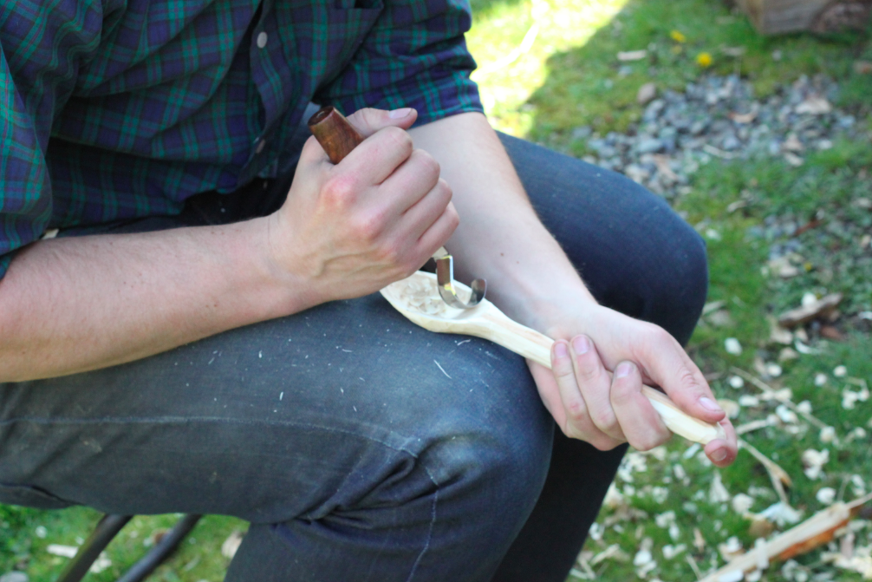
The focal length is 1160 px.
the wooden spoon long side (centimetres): 24.8
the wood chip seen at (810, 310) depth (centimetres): 130.2
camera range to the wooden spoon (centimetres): 78.2
